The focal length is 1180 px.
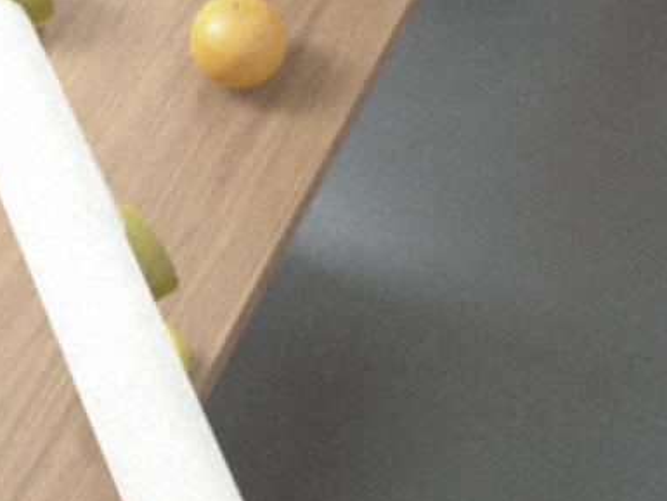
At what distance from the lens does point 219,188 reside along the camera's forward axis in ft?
3.257

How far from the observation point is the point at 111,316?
0.555m

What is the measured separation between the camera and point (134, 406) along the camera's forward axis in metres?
0.538

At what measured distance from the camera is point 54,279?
56.7 centimetres

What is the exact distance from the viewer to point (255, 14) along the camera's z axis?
998 millimetres

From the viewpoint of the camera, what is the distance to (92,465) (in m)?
0.858

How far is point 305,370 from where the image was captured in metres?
1.729

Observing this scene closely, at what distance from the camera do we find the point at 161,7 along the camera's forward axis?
110.3 centimetres

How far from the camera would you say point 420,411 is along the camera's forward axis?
1.698m
